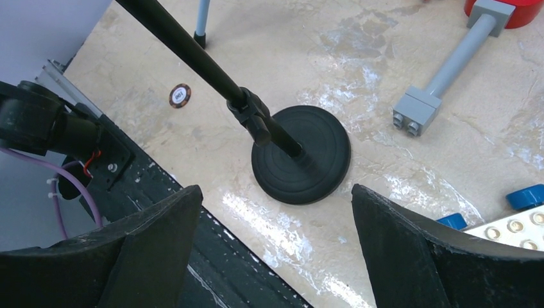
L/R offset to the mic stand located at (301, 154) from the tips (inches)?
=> Right by 1.2 in.
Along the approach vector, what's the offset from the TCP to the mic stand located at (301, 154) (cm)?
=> 13.0 cm.
